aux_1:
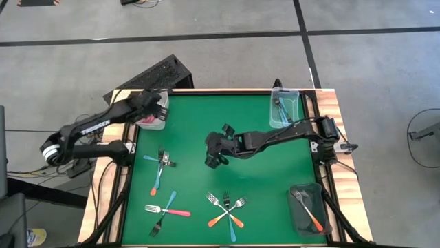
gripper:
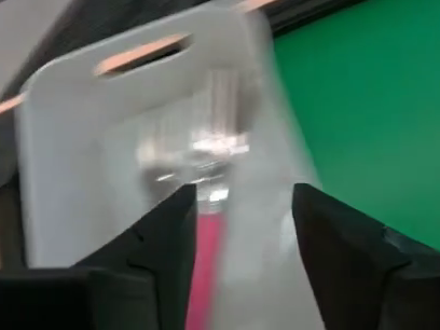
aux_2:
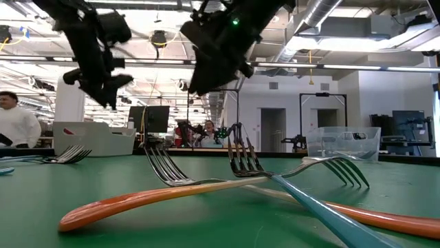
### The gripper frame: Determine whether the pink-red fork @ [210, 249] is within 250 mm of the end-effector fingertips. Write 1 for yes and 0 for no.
1

